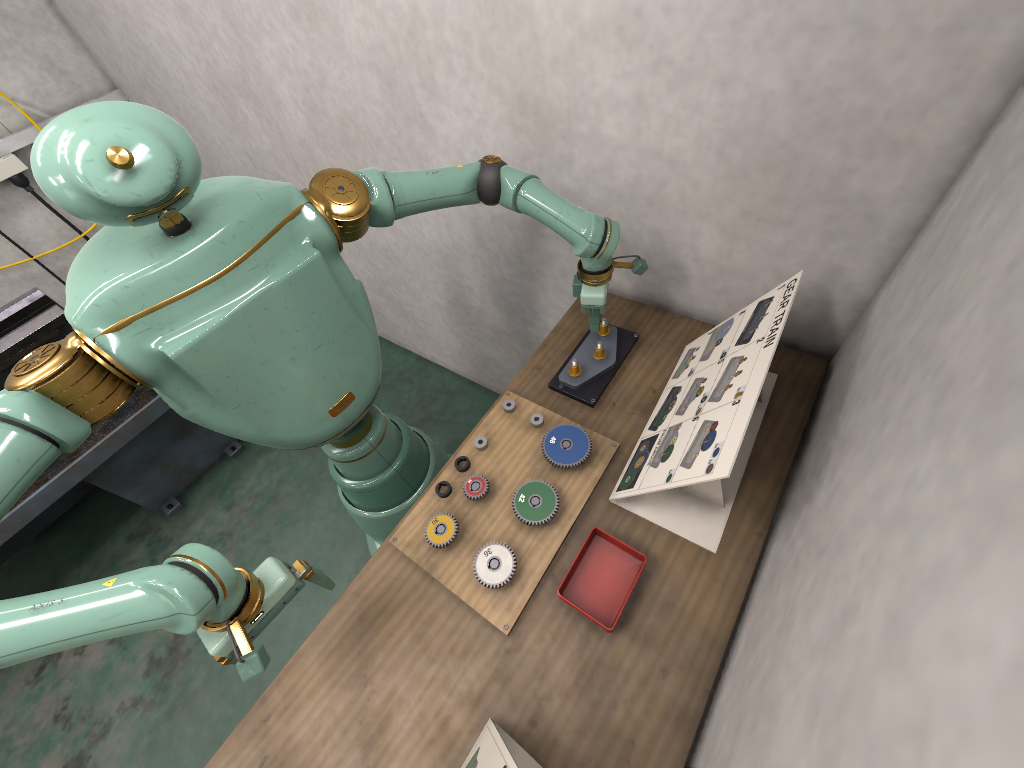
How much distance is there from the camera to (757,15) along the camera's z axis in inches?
23.17

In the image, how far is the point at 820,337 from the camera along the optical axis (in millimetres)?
883

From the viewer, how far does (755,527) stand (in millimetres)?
725

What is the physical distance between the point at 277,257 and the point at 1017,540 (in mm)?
833

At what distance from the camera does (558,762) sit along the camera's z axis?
1.920 feet

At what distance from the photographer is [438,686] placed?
0.66 meters

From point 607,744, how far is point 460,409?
155.0 centimetres

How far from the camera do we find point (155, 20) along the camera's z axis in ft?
4.72

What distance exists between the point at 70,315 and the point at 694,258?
1.06 metres

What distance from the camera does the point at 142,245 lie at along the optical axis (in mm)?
596

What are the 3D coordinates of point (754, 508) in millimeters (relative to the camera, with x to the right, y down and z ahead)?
(427, 219, 744)

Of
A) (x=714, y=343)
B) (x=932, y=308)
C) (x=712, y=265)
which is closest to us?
(x=932, y=308)

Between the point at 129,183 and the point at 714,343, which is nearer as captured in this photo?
the point at 129,183

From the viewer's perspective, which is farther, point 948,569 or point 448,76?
point 448,76

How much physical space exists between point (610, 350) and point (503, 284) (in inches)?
21.68

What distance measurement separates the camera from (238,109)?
1.54 metres

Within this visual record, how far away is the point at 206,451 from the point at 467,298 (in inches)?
59.06

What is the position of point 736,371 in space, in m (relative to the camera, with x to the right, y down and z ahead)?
(0.360, -0.020, 0.677)

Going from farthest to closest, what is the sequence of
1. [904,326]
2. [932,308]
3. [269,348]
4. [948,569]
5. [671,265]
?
[671,265]
[269,348]
[904,326]
[932,308]
[948,569]

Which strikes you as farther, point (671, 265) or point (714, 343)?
point (671, 265)

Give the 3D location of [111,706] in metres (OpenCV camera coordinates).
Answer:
(-1.424, 1.147, 1.502)

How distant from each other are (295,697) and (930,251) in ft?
3.73

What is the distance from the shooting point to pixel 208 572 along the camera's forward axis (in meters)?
0.45
